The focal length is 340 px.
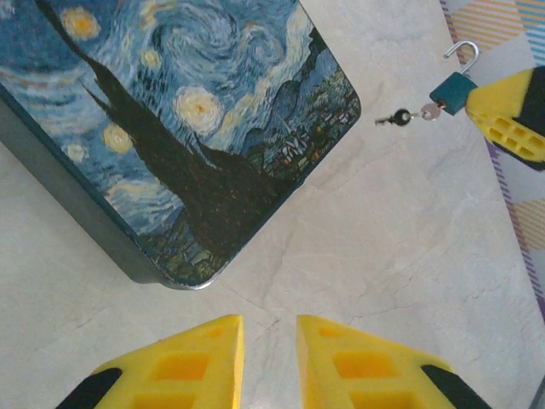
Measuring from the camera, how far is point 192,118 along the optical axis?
0.15 m

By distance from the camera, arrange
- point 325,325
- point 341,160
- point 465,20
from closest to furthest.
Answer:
point 325,325
point 341,160
point 465,20

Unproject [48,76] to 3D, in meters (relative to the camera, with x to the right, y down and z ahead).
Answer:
(-0.079, -0.046, 0.119)

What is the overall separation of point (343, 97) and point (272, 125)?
0.07m

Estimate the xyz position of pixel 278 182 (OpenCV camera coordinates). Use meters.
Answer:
(0.006, -0.012, 0.171)

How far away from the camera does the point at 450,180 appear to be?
0.43 metres

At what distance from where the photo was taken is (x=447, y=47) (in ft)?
1.69

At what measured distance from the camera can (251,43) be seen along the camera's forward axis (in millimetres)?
178

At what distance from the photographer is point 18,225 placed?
16.6 cm

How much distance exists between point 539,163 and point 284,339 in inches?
8.69

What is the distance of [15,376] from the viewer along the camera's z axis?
0.15 meters

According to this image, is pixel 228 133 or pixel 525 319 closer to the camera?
pixel 228 133

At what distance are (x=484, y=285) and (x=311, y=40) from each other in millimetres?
402

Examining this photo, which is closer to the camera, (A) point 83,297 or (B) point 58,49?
(B) point 58,49

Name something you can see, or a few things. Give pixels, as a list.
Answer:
- key (398, 118)

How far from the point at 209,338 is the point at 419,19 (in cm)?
55.3

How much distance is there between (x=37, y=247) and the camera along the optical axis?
0.17 metres

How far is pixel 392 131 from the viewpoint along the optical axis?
1.240ft
